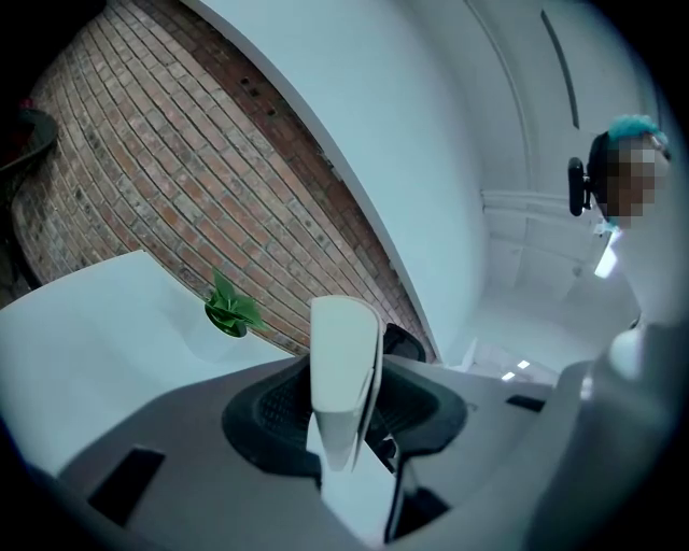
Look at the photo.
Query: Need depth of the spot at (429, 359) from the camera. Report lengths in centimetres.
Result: 203.5
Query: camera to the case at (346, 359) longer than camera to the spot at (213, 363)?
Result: no
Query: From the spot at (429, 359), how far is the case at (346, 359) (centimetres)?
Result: 257.7
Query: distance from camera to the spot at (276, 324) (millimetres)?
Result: 708
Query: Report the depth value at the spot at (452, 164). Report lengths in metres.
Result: 0.913
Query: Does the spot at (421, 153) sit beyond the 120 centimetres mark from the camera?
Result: no
